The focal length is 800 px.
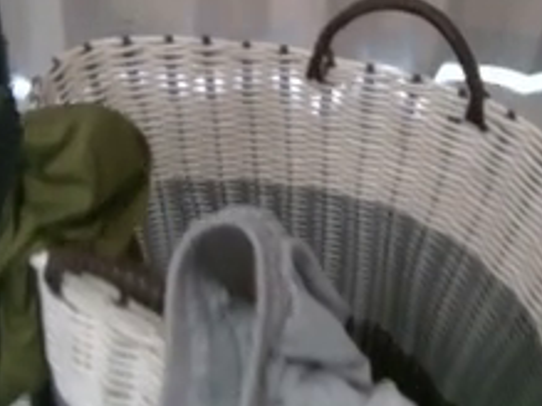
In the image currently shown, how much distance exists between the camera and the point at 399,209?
2.331 ft

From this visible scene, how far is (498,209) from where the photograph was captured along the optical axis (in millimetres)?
639

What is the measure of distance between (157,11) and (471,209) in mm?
854

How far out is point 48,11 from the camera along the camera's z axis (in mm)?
1251

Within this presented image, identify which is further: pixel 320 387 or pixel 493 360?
pixel 493 360

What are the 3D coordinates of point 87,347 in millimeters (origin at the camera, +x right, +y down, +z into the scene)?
(-109, 85, 475)

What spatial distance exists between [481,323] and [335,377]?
319 mm

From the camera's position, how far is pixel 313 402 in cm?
39.6

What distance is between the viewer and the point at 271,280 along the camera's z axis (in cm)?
36.2

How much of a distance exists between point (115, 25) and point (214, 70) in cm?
73.4

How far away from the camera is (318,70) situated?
0.646 metres

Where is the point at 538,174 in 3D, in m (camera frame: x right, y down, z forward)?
(0.198, -0.022, 0.595)

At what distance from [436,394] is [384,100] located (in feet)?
0.971

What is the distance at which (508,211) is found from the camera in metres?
0.630

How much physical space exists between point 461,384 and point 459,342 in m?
0.041

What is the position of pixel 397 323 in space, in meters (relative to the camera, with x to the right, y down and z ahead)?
(0.120, 0.114, 0.783)

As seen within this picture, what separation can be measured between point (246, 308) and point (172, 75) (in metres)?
0.351

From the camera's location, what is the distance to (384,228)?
730 mm

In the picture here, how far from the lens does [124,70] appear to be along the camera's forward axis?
0.688 m
